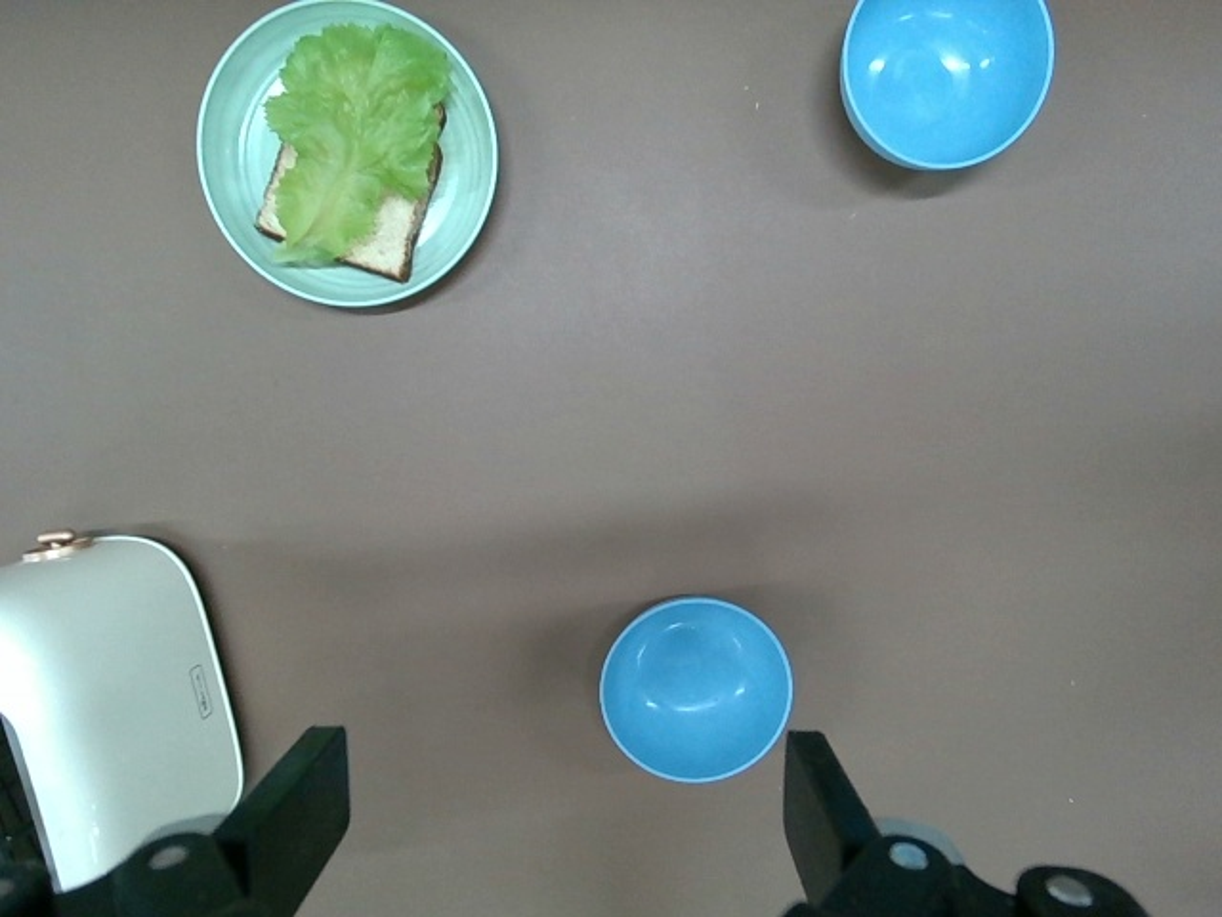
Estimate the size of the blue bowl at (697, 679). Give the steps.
True size ≈ 13.4 cm
Edge pixels: (629, 757), (763, 624)
Apparent size = √((763 - 629)² + (757 - 624)²) = 189 px
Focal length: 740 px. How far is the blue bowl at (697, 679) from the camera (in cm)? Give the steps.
Distance from the camera = focal length × true size / apparent size = 740 × 13.4 / 189 = 52.5 cm
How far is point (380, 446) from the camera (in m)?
0.54
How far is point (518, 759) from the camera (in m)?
0.57
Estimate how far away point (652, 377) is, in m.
0.53
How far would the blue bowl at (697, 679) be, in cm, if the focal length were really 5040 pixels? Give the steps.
Distance from the camera = focal length × true size / apparent size = 5040 × 13.4 / 189 = 357.3 cm
